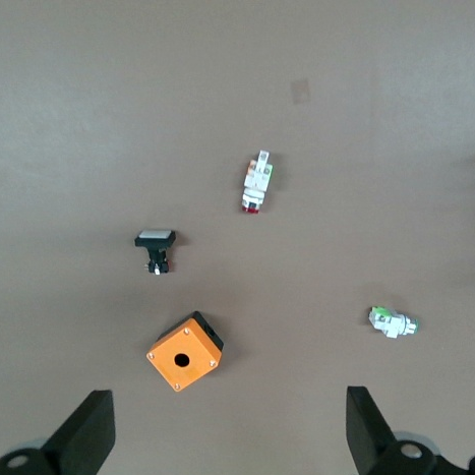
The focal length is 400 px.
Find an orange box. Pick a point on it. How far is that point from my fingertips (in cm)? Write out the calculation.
Where the fingertips would meet: pixel (232, 397), depth ≈ 16.4 cm
Orange box: pixel (187, 351), depth ≈ 54.4 cm
Forward = object depth − fingertip depth = 54.4 − 16.4 = 38.0 cm
Right of the fingertips ≈ -8.6 cm
Down from the fingertips ≈ 8.0 cm
Straight-line distance = √(forward² + right² + down²) = √(38.0² + (-8.6)² + 8.0²) = 39.8 cm
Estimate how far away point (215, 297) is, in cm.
59.3
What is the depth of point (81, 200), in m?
0.570
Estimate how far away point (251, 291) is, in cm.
58.8
